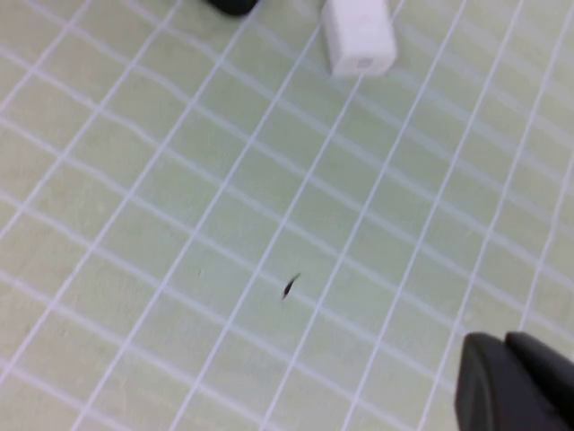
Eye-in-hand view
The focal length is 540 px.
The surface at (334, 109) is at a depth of 41.7 centimeters.
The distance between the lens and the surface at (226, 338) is 34.5 centimeters.
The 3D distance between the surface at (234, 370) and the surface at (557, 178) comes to 31.7 centimeters.
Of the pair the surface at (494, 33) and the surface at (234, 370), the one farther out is the surface at (494, 33).
